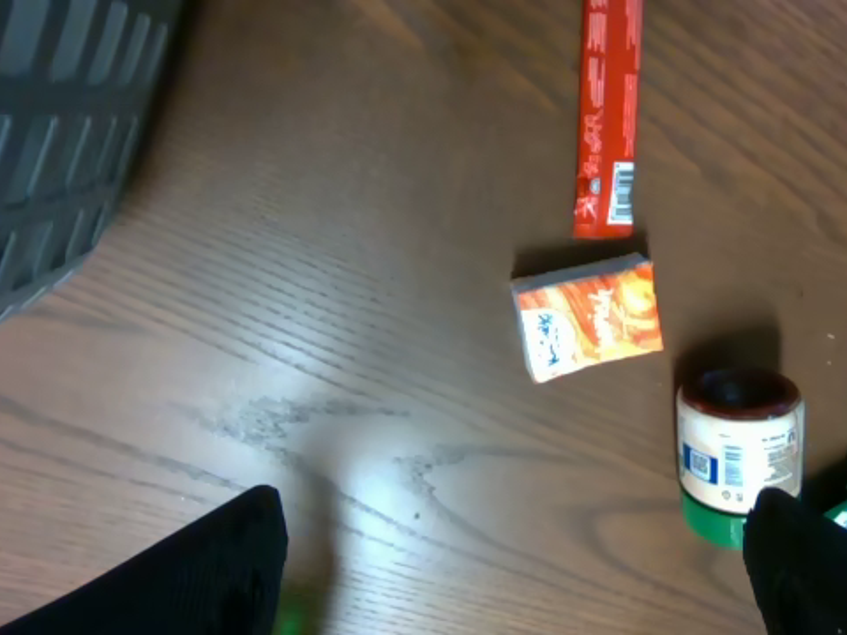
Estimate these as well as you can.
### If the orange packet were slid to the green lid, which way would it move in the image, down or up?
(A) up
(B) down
(B) down

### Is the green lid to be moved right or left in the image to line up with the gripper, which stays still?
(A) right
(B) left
(B) left

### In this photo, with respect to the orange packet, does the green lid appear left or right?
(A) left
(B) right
(B) right

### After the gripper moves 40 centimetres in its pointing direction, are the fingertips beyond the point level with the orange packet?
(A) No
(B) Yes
(B) Yes

